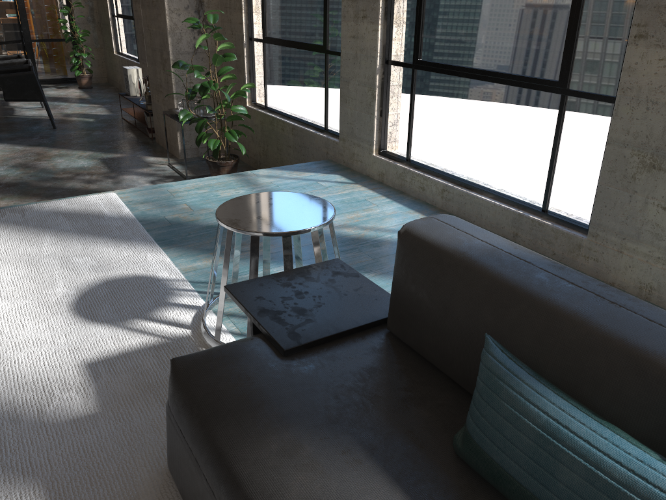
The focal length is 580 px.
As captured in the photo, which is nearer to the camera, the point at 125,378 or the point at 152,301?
the point at 125,378

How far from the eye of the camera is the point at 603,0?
8.30 ft

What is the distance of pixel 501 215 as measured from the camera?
126 inches

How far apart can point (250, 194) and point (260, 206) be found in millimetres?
148

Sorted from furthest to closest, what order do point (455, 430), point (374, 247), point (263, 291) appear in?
1. point (374, 247)
2. point (263, 291)
3. point (455, 430)

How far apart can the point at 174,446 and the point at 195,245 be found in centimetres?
169

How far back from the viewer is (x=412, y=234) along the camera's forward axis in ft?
4.79

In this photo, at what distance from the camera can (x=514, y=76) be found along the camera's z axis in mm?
3014

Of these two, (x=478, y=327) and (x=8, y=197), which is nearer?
(x=478, y=327)

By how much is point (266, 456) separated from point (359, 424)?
0.21m

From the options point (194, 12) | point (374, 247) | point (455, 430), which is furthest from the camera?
point (194, 12)

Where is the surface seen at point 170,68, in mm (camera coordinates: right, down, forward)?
(-1681, -1875, 5950)

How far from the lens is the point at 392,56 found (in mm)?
3853

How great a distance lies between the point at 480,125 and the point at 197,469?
2.60m

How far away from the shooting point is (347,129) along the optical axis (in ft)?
14.3

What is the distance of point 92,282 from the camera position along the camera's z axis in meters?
2.63

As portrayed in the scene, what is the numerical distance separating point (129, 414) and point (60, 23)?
11253mm

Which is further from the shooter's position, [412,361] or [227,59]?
[227,59]

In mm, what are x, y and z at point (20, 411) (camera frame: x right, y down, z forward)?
(-984, 509, 1816)

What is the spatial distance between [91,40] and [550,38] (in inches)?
413

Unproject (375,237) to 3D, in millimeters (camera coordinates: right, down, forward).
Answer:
(235, -70, 3188)

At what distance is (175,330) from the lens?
2.28m

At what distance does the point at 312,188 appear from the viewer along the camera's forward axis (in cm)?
397
